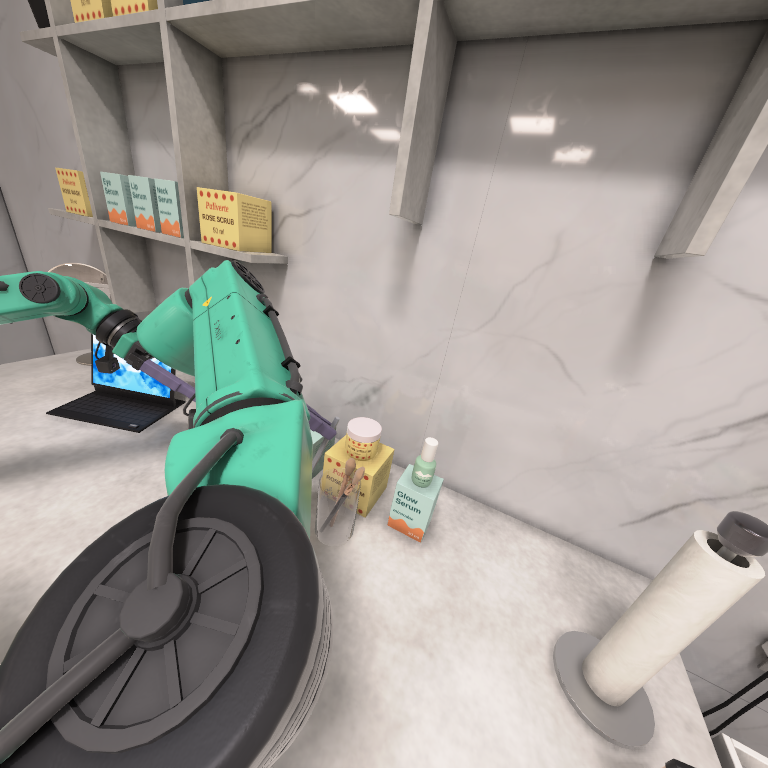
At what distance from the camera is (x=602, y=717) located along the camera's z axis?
1.357ft

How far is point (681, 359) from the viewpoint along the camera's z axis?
0.499 meters

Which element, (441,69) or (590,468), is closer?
(441,69)

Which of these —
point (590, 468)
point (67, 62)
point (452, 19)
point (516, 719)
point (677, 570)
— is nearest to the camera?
point (677, 570)

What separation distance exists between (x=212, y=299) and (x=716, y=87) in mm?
680

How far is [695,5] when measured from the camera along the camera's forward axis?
360mm

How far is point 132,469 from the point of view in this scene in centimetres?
67.8

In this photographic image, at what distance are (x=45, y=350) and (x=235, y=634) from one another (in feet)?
7.557

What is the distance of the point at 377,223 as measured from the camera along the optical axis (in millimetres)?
644

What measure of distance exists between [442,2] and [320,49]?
0.283 metres

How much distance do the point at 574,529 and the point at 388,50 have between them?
1.023m

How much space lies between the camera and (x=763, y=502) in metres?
0.513

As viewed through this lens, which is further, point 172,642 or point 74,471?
point 74,471

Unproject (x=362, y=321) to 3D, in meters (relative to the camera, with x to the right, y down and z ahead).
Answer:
(-0.053, -0.153, 0.737)

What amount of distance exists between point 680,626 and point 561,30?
798 millimetres

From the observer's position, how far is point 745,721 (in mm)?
647

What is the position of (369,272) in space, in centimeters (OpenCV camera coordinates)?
(-3.3, -25.6, 68.7)

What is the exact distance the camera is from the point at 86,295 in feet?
1.531

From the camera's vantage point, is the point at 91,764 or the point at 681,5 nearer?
the point at 91,764

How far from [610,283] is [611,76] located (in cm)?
28.8

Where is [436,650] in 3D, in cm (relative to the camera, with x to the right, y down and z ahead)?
(8.1, 41.0, 46.1)

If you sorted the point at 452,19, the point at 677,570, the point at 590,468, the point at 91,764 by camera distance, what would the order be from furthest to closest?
the point at 590,468
the point at 452,19
the point at 677,570
the point at 91,764

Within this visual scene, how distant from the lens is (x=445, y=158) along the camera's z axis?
552 millimetres
